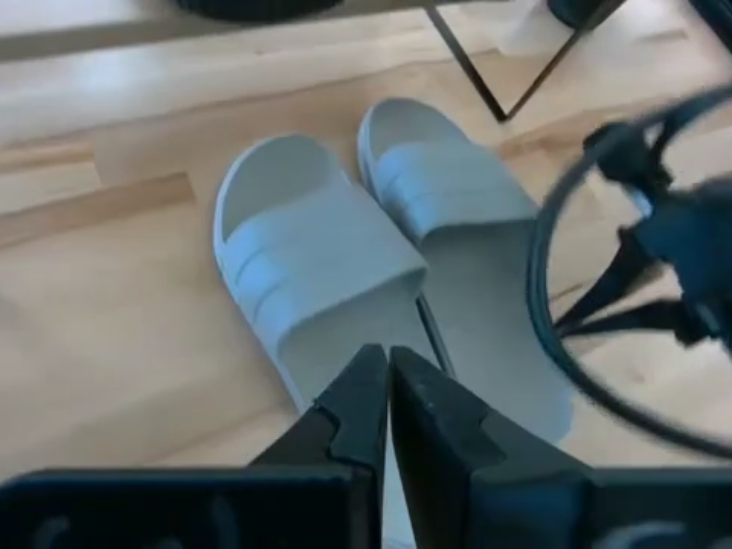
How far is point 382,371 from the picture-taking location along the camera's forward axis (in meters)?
0.09

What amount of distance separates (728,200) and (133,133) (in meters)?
0.34

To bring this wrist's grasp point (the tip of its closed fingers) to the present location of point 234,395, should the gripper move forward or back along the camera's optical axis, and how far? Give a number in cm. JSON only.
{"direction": "forward", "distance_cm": 16.9}

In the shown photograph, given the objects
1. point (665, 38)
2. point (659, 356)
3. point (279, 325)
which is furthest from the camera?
point (665, 38)

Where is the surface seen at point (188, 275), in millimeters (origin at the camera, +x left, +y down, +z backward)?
(109, 0, -296)

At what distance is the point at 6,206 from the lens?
276 millimetres

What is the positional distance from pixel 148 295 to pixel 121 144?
0.348 feet

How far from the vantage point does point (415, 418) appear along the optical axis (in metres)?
0.08

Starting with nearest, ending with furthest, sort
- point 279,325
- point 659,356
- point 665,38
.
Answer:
1. point 279,325
2. point 659,356
3. point 665,38

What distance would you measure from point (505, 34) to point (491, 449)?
48.3 centimetres

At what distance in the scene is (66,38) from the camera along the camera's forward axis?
0.17 meters

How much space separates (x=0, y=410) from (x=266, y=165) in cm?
19.6

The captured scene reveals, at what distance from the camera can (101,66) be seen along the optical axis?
1.084ft

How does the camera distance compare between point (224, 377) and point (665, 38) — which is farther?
point (665, 38)

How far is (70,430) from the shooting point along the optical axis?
9.67 inches

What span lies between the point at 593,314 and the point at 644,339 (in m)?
0.09

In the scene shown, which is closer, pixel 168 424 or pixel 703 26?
pixel 168 424

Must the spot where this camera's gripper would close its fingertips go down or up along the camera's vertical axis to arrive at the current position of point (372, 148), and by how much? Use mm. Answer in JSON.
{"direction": "up", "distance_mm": 105}

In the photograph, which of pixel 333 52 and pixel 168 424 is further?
pixel 333 52

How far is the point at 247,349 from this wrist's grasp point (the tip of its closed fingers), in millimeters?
198

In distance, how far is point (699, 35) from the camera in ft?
1.83

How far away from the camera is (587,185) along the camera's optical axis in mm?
424

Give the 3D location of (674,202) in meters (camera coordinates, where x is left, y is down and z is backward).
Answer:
(-0.162, -0.038, -0.266)

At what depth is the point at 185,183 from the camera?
0.32 m

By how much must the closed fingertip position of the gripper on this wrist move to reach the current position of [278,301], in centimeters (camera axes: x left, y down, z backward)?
(5.1, -0.6, -14.9)

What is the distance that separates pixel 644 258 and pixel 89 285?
0.31m

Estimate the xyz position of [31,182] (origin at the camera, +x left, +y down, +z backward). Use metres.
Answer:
(0.201, -0.056, -0.286)
